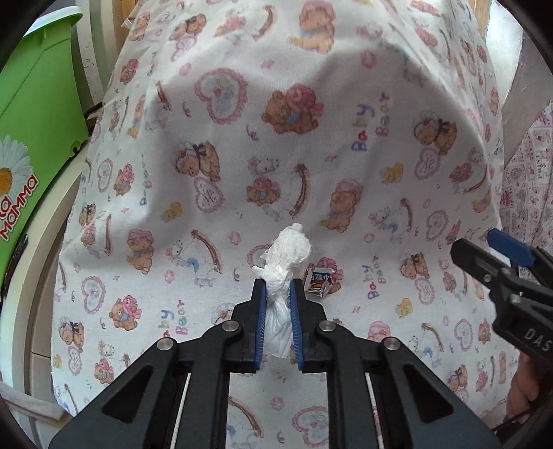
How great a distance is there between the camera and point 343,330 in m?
0.072

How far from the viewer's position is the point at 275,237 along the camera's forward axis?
16.3 cm

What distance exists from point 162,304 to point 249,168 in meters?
0.120

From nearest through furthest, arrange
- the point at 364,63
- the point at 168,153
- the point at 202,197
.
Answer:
the point at 364,63, the point at 168,153, the point at 202,197

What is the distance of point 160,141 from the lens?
0.119 m

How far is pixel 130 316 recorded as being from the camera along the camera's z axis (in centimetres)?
13.1

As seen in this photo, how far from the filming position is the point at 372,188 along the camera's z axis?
5.30 inches

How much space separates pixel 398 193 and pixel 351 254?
0.203 ft

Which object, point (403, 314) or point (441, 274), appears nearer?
point (403, 314)

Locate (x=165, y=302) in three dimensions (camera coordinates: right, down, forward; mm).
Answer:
(-85, 56, 142)

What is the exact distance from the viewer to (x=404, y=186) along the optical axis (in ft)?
0.436

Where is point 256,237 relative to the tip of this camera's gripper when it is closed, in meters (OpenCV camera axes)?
(-0.014, -0.030, 0.032)

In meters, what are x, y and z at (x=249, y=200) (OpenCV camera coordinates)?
(-0.018, -0.021, 0.147)

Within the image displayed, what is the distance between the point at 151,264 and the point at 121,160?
0.333 ft

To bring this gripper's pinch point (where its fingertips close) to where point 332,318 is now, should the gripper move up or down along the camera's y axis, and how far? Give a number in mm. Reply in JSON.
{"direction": "down", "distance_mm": 31}

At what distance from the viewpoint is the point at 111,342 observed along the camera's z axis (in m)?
0.115

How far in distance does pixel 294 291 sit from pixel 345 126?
0.096 meters

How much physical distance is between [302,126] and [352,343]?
109mm

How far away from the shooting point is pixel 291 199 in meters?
0.144

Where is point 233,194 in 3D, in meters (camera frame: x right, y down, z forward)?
(-0.029, -0.025, 0.143)

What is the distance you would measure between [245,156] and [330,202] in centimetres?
6.6

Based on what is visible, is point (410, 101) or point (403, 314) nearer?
point (410, 101)

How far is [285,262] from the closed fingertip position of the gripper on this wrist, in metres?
0.024

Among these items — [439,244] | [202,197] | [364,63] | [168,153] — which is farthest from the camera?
[439,244]

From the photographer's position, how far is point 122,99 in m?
0.148

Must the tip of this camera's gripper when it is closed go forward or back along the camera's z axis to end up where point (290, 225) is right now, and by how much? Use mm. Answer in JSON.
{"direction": "forward", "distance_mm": 26}

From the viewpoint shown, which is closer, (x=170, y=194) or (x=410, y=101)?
(x=410, y=101)
